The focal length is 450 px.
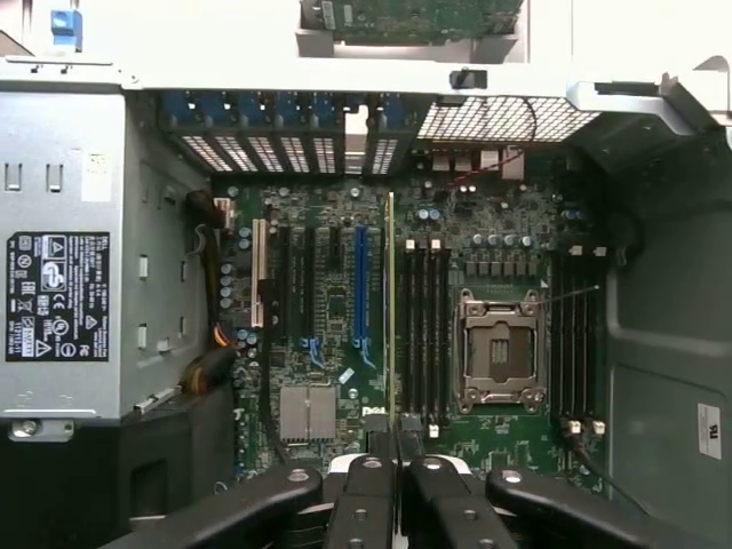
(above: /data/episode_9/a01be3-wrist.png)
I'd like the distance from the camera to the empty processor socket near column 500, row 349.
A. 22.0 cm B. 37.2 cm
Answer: B
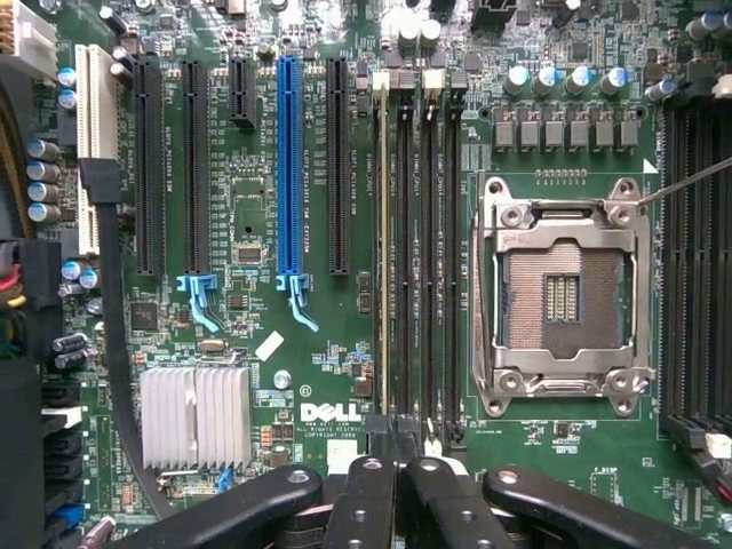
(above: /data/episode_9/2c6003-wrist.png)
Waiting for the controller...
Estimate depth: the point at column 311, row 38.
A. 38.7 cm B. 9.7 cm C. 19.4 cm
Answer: C
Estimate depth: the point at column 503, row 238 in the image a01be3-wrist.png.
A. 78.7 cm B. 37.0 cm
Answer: B
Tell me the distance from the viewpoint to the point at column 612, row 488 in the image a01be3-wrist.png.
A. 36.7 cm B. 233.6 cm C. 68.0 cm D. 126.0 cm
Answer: A
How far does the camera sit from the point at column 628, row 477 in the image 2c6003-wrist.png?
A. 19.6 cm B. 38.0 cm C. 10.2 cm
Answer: A
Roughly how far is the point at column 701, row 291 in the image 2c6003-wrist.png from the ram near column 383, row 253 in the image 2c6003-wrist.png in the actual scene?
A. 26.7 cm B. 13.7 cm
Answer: B
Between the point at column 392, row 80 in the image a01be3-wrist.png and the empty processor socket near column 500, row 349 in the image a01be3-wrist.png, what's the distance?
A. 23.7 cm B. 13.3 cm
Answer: A
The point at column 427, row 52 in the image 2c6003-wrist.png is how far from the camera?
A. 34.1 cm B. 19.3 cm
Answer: B
